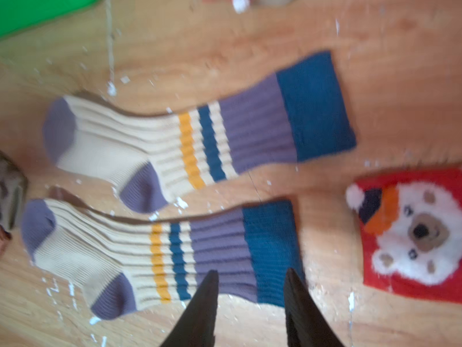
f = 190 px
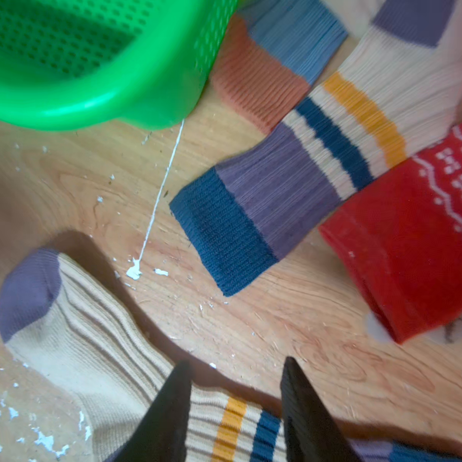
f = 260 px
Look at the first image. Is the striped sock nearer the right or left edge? left
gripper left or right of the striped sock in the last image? left
